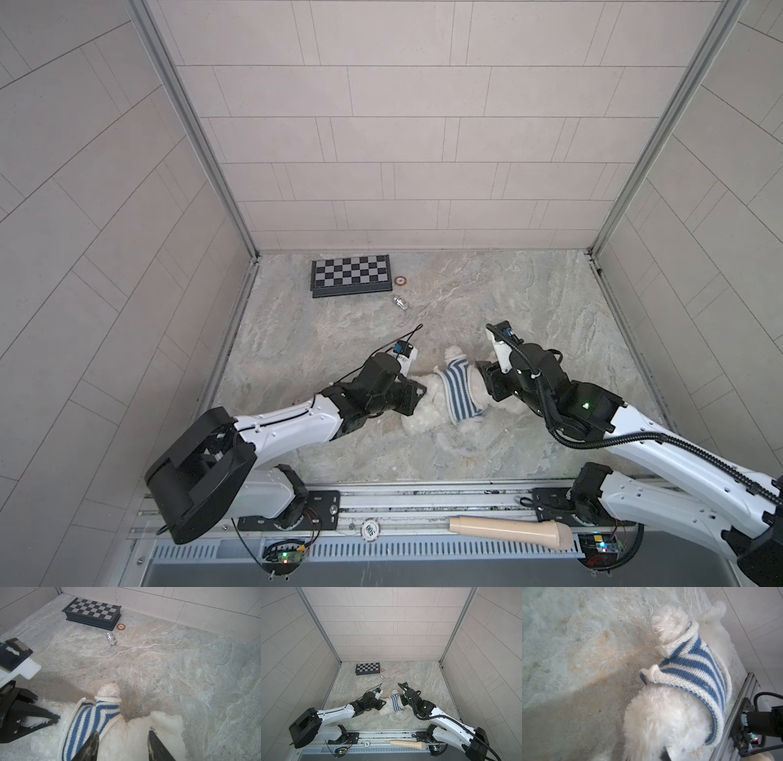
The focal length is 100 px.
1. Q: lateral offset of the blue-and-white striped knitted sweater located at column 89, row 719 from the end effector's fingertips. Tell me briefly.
Estimate: 0.050 meters to the left.
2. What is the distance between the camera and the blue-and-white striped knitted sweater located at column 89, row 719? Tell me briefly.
It's about 0.163 meters away.
